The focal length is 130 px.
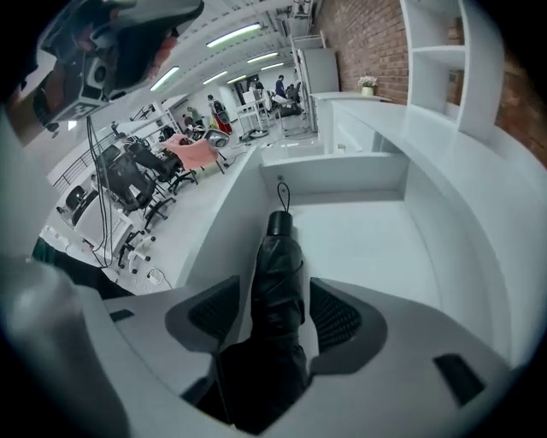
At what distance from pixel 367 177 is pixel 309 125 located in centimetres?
277.0

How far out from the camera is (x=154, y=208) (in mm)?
1459

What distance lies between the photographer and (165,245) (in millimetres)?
1156

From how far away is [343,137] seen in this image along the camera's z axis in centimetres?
36.0

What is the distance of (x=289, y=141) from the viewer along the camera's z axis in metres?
2.109

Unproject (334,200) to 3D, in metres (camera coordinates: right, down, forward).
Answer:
(0.114, -0.026, 0.222)

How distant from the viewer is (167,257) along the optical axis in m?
1.044

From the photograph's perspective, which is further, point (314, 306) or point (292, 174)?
point (292, 174)

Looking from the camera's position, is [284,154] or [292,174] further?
[284,154]

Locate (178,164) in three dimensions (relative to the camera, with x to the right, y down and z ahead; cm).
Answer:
(-153.9, -81.5, 174.2)

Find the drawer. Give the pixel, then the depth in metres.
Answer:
(377, 240), 0.156 metres

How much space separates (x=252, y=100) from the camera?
237.6cm

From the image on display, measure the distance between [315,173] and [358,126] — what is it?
179 mm

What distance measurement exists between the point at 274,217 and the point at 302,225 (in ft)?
0.188

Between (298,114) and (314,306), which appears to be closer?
(314,306)

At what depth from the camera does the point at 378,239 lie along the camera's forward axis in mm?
156

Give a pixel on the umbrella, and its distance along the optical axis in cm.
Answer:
(278, 257), 13.4 cm

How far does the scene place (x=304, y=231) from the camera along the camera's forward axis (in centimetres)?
20.2

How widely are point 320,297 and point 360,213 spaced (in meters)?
0.175
